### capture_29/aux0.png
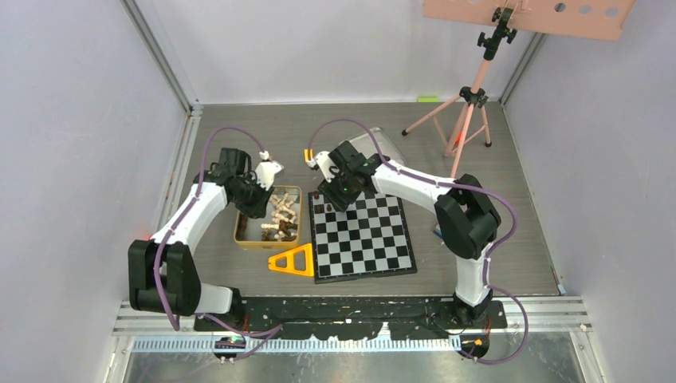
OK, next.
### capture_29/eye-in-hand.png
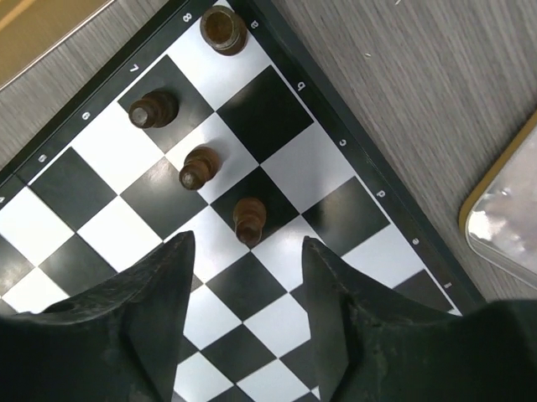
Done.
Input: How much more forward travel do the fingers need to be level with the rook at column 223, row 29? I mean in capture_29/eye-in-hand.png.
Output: Approx. 42 mm.
